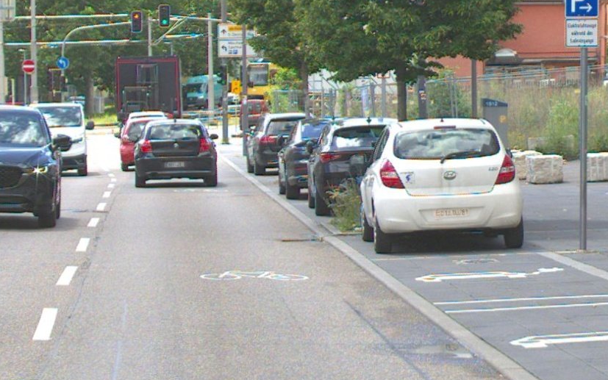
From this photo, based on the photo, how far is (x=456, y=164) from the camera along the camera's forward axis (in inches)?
1107

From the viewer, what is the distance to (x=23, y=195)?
34.2 m

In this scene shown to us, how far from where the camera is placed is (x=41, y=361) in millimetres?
16570

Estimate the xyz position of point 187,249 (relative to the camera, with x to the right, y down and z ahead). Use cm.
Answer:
(-135, 68, 2928)

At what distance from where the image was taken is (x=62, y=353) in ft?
55.7

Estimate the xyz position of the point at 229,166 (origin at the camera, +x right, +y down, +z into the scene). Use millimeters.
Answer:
(-1518, -487, 51734)

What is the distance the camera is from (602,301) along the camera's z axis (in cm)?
2055

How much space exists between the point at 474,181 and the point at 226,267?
3.29 meters

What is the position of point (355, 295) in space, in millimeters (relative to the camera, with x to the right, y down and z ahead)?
(460, 936, 22525)

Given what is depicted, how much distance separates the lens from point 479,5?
32.5 meters

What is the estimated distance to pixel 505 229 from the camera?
2850 cm

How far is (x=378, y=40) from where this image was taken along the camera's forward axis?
33.0 metres

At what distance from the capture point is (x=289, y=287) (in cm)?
2340

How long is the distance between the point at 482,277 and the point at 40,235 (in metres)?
9.25

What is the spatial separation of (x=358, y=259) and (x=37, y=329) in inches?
363

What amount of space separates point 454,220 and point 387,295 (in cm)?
568
